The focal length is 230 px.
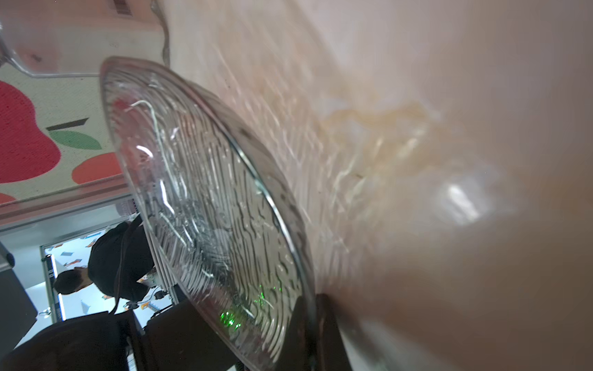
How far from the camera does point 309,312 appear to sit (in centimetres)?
8.3

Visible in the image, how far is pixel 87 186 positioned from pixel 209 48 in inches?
18.80

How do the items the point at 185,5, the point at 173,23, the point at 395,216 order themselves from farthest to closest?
the point at 173,23, the point at 185,5, the point at 395,216

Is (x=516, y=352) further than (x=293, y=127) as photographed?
No

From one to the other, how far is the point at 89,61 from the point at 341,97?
19.3 centimetres

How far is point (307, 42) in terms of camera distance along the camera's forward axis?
65 millimetres

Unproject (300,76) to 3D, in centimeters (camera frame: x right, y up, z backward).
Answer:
(0.2, 3.2, -7.1)

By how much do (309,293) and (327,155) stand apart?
4.9 cm

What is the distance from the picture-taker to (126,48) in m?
0.169

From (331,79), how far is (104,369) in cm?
20.6

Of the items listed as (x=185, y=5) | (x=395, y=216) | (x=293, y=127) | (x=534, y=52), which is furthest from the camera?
(x=185, y=5)

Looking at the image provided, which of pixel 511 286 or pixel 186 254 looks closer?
pixel 511 286

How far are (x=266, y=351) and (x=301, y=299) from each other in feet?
0.222

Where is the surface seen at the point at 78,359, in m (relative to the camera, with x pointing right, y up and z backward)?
(-0.129, -0.096, -0.152)

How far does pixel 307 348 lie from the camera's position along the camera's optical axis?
2.71 inches

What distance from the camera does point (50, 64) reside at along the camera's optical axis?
0.156 meters

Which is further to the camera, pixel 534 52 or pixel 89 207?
pixel 89 207

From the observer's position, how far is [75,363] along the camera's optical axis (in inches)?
5.90

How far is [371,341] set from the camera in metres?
0.080

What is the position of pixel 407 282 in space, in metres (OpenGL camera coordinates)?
(0.030, -0.024, -0.061)

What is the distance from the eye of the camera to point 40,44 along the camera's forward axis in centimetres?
14.6

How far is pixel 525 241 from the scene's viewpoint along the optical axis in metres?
0.038
